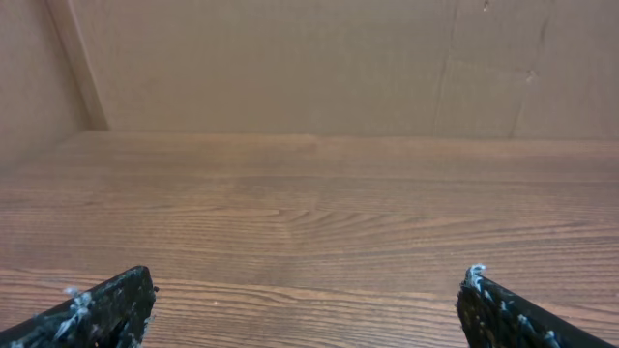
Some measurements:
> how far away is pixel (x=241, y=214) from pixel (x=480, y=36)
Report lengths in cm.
47.7 centimeters
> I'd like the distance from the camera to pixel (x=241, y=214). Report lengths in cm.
Approximately 40.4 centimeters.
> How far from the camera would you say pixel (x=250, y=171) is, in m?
About 0.501 meters from the camera.
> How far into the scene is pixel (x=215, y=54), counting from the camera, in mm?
575 millimeters, roughly.
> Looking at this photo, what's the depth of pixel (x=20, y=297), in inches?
It's 11.8 inches away.
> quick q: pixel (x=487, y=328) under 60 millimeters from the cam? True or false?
false
